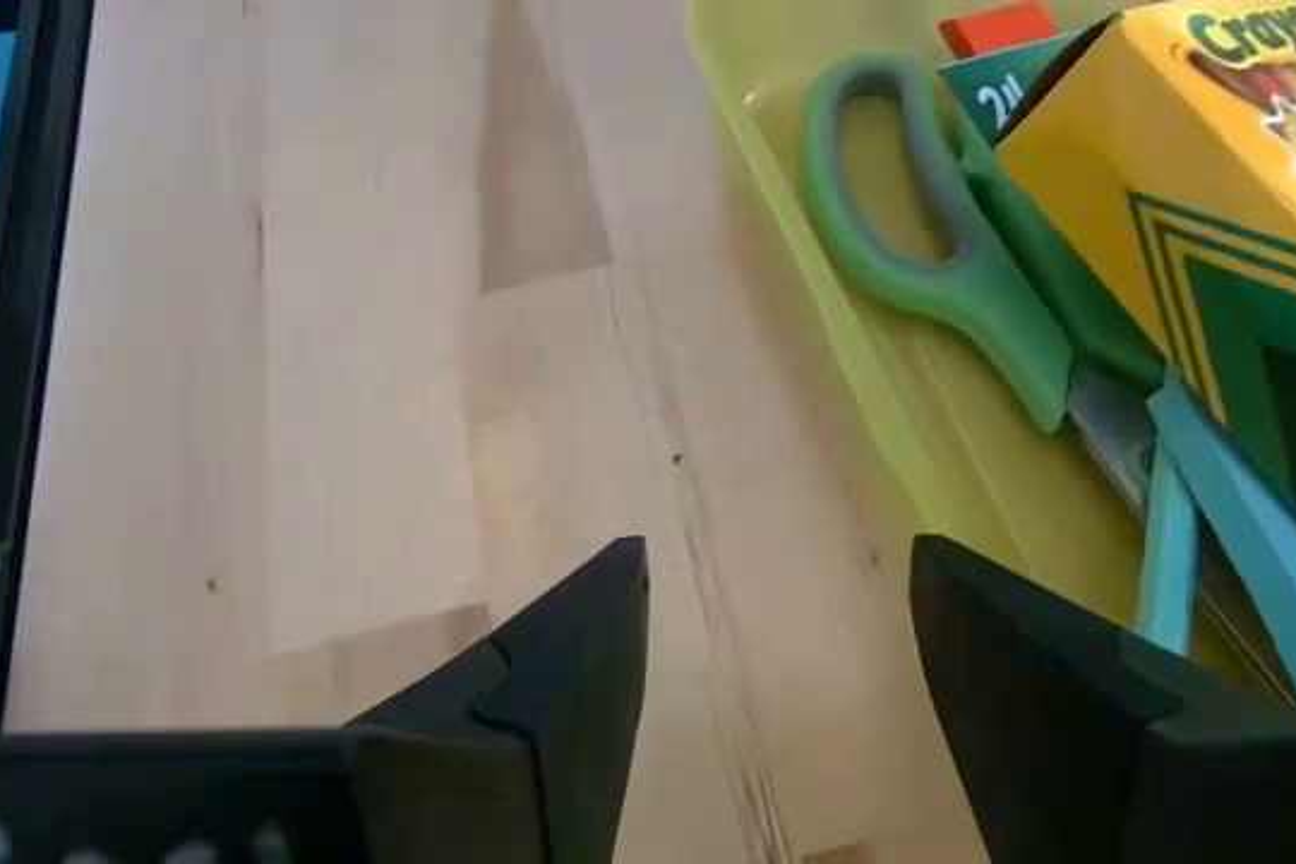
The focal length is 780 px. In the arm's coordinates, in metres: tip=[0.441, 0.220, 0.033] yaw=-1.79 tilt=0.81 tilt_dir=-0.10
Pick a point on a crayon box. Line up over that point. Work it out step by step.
Crayon box: at (1234, 147)
Going straight down, the gripper lands at: (803, 624)
Offset right in the picture: about 0.063 m
Offset up in the picture: about 0.050 m
Picture right, in the arm's axes = (cos(yaw), sin(yaw)) = (cos(-1.79), sin(-1.79)) = (-0.217, -0.976)
Picture up, in the arm's axes = (-sin(yaw), cos(yaw)) = (0.976, -0.217)
Move = offset right * picture right + offset up * picture up = 0.063 * (-0.217, -0.976) + 0.050 * (0.976, -0.217) = (0.035, -0.072) m
Target = tip + move = (0.441, 0.220) + (0.035, -0.072) = (0.476, 0.148) m
Distance to move = sqrt(0.035^2 + (-0.072)^2) = 0.080 m
Already lined up (within 0.02 m)? 0.080 >= 0.02, so no
